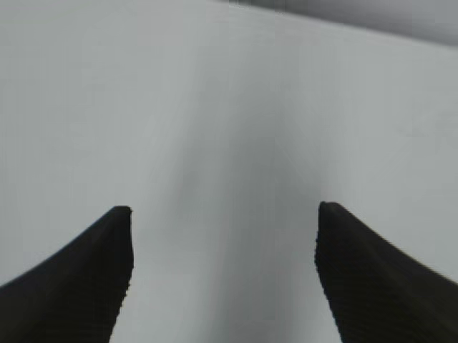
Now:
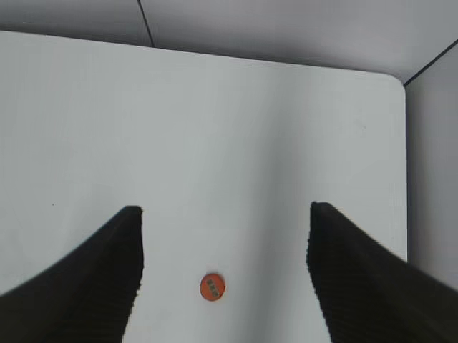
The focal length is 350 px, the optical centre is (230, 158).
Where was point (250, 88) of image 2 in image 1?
[244, 57]
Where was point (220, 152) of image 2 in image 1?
[187, 159]
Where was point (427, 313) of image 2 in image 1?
on the gripper
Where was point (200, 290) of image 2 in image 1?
out of view
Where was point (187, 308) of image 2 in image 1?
out of view
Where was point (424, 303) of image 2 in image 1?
on the gripper
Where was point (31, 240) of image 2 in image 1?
out of view
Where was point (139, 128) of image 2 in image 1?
[46, 109]
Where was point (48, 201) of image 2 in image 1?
out of view
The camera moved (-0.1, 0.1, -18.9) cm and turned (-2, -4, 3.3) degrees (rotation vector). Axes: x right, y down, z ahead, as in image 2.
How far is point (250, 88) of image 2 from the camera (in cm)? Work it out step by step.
In image 1: (244, 57)
Lens distortion: small
With the camera's turn undone = (244, 57) rotated by (2, 4, -3.3) degrees = (263, 42)
Shift in y = 42 - 88 = -46 px
Pixels from centre = 42 - 158 = -116 px
Depth = (focal length · move down - pixels from centre · move ahead) / shift = (350 · 0.1 - (-116) · (-18.9)) / (-46) = (35 - 2192.4) / (-46) = -2157.4 / (-46) = 46.9 cm
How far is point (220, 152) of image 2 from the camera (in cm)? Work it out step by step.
In image 1: (187, 159)
Lens distortion: small
With the camera's turn undone = (187, 159) rotated by (2, 4, -3.3) degrees = (211, 149)
Shift in x = 211 - 220 = -9 px, too small to triangulate
Estimated depth ≈ 45.7 cm
